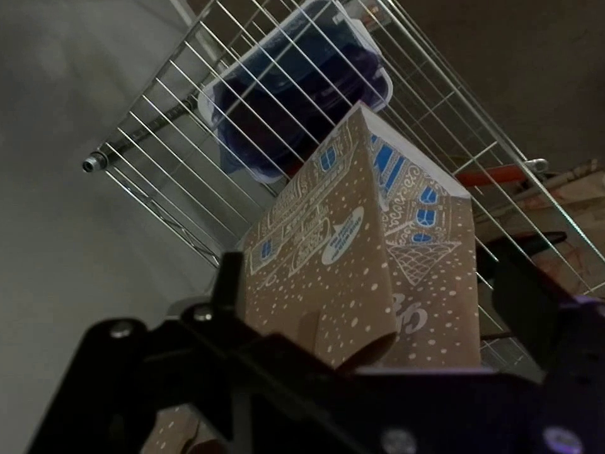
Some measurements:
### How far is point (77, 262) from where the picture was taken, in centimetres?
Around 64.8 centimetres.

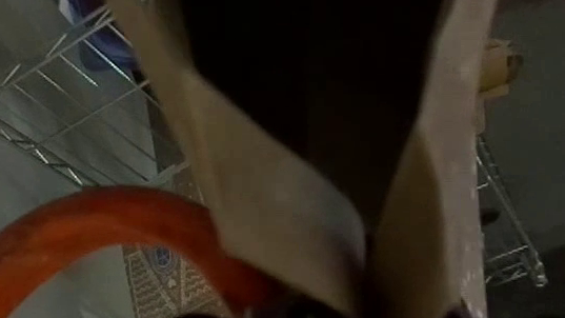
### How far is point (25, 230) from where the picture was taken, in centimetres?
Around 19.0 centimetres.

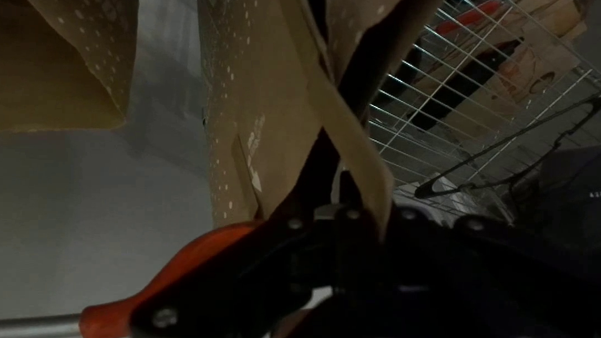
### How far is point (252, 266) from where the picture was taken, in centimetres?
Around 10.2 centimetres.

